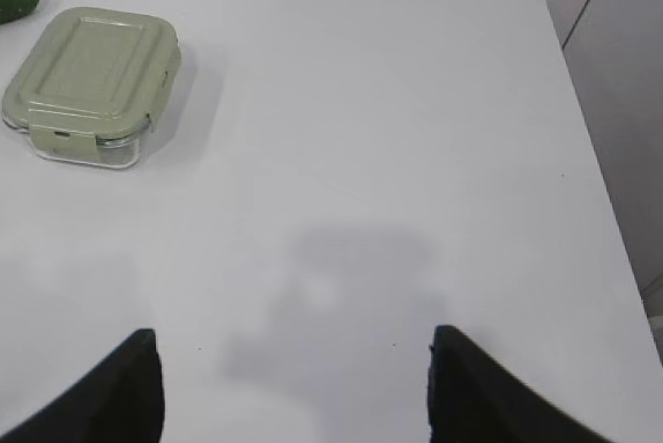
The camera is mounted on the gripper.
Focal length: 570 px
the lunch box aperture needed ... 107 mm.
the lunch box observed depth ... 407 mm.
